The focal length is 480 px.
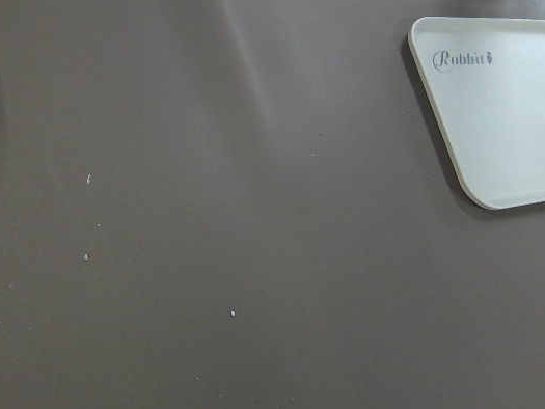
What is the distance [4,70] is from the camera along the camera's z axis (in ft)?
1.192

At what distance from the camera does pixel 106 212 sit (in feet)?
1.161

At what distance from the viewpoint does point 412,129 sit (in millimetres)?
483

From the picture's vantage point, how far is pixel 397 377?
38.9 centimetres

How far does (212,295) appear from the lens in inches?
14.18

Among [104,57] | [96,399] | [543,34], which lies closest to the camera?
[96,399]

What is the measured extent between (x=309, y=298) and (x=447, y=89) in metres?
0.282

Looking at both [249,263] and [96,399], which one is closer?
[96,399]

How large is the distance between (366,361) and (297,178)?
160 millimetres

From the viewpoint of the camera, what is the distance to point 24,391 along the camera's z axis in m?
0.299

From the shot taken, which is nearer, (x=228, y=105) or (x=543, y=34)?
(x=228, y=105)

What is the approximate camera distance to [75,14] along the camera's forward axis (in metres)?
0.400

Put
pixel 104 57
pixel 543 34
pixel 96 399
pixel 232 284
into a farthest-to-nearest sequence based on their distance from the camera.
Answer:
1. pixel 543 34
2. pixel 104 57
3. pixel 232 284
4. pixel 96 399

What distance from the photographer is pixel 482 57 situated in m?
0.552

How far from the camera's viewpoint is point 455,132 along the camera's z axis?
0.499m

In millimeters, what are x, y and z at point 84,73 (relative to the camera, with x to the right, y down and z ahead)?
(-152, -106, 385)

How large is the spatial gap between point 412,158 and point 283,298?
0.641ft

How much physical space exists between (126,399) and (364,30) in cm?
41.3

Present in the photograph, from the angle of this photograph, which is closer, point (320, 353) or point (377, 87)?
point (320, 353)

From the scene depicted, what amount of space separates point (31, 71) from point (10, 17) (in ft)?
0.172

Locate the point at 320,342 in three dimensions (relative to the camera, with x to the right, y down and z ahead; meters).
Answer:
(0.037, 0.107, 0.377)

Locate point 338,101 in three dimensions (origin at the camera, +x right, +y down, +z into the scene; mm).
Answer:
(63, -99, 464)

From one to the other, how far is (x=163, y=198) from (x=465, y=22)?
40.9cm
